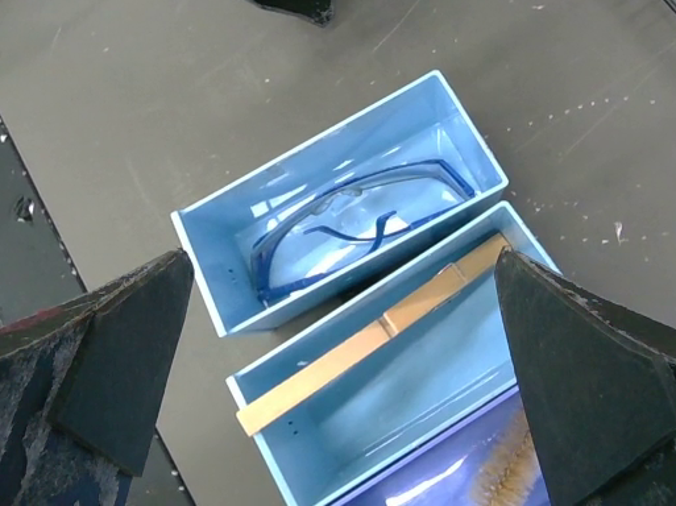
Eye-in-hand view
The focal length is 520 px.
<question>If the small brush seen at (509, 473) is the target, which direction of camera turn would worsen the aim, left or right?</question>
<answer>left</answer>
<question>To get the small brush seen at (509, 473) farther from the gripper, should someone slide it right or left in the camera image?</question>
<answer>right</answer>
